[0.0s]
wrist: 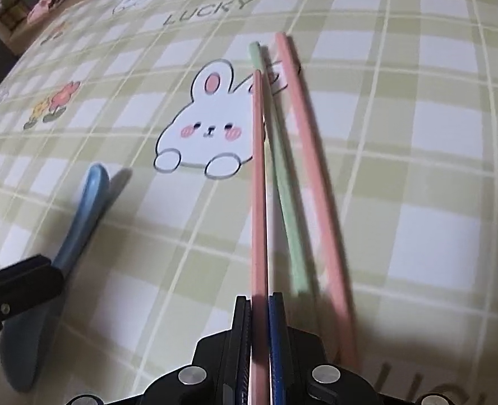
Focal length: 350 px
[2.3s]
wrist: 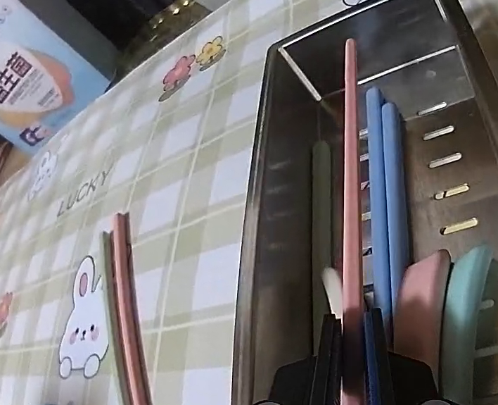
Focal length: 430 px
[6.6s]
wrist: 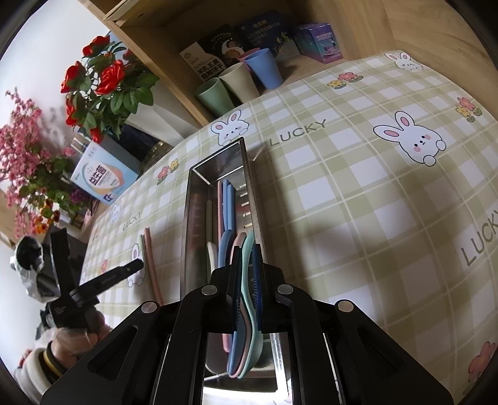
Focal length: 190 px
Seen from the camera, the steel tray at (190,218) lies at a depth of 22.7 centimetres.
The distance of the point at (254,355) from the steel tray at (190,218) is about 16.7 centimetres.
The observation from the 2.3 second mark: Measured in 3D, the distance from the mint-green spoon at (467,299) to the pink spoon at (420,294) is 1.5 centimetres.
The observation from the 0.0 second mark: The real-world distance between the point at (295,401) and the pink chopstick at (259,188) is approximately 9.8 centimetres.
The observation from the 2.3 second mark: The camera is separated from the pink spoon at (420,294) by 12.2 centimetres.
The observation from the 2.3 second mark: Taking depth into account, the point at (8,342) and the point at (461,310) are 40.0 centimetres apart.
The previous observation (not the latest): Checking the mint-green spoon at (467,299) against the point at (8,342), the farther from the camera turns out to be the point at (8,342).
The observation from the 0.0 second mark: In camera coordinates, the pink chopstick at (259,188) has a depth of 15.5 centimetres.
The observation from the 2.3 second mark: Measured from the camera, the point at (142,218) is 28.9 centimetres away.
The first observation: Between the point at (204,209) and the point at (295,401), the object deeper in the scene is the point at (204,209).
